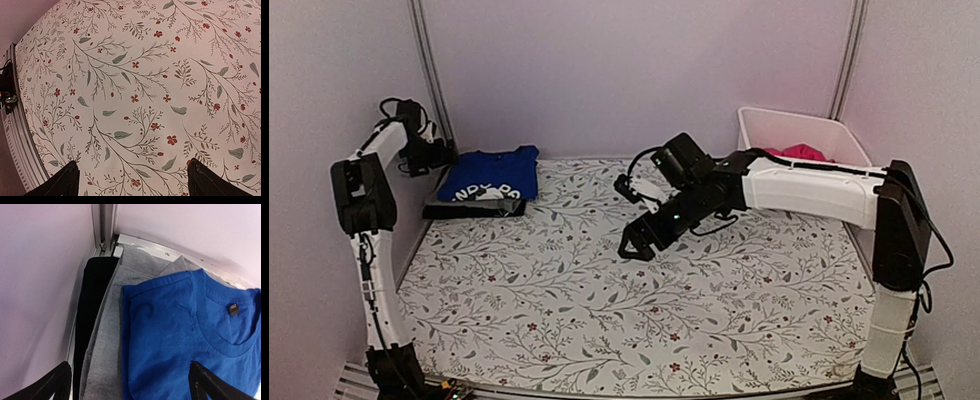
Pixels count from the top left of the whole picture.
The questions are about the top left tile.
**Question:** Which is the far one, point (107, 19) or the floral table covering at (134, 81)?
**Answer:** point (107, 19)

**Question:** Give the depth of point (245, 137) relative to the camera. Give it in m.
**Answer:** 0.176 m

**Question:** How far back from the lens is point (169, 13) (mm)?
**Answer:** 257 mm

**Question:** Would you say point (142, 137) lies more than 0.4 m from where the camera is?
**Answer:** no

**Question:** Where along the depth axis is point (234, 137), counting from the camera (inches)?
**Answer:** 7.2 in

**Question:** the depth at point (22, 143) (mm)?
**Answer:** 287 mm

